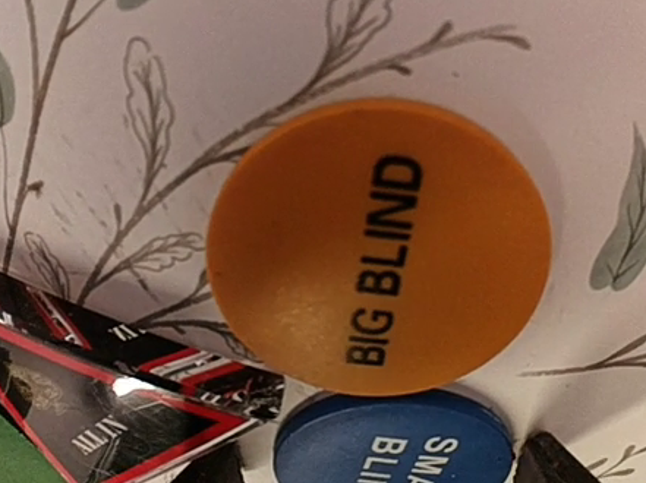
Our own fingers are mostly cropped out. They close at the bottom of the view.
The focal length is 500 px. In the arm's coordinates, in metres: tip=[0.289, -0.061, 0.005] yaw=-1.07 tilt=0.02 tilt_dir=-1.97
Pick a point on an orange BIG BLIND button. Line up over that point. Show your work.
Orange BIG BLIND button: pixel (378, 233)
Going straight down, the gripper lands at: (379, 463)
Error right in the picture ≈ 0.000 m
Error up in the picture ≈ 0.057 m
Picture right, in the arm's axes = (cos(yaw), sin(yaw)) = (cos(-1.07), sin(-1.07)) = (0.480, -0.877)
Picture up, in the arm's axes = (-sin(yaw), cos(yaw)) = (0.877, 0.480)
Move = error right × picture right + error up × picture up = 0.000 × (0.480, -0.877) + 0.057 × (0.877, 0.480) = (0.050, 0.027) m
Goal = tip + move = (0.289, -0.061) + (0.050, 0.027) = (0.339, -0.034) m
Distance to move = √(0.050² + 0.027²) = 0.057 m
Lined up before moving (within 0.02 m)? 0.057 ≥ 0.02, so no
